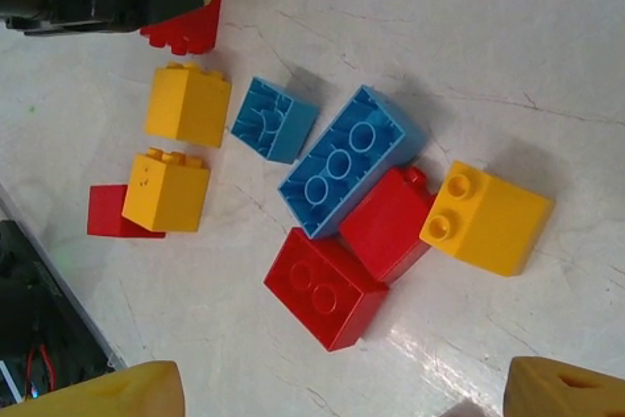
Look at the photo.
Splitting the image down the middle, would the left piece hold less or more of the yellow lego at 485,221 than the right piece? Less
If the gripper closed right now aiming at the yellow lego at 485,221, on which side of the gripper, from the camera's view, would the yellow lego at 485,221 be left behind, left or right? Right
